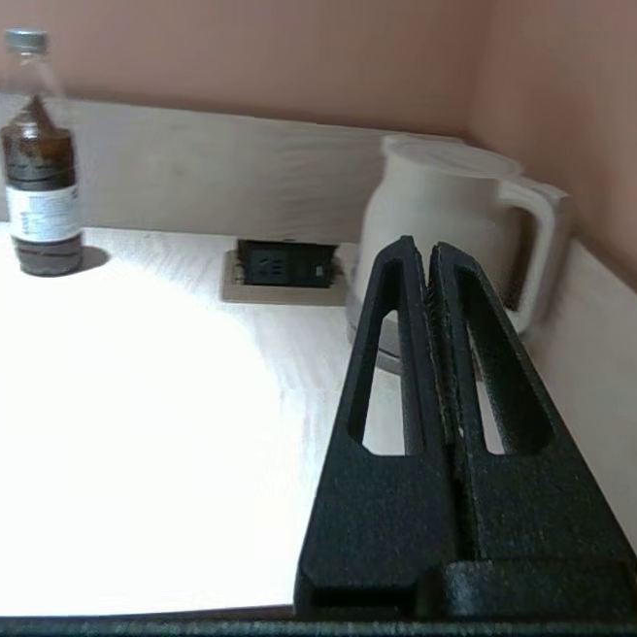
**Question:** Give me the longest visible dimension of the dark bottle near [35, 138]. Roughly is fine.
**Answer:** 23 centimeters

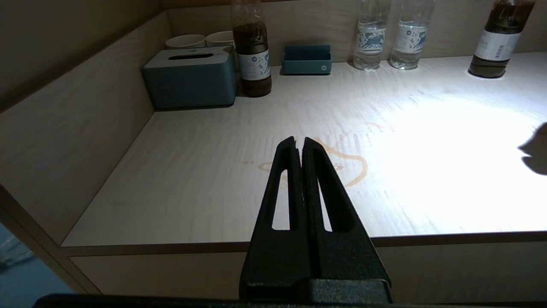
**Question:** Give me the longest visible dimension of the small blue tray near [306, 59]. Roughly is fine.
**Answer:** 12 centimeters

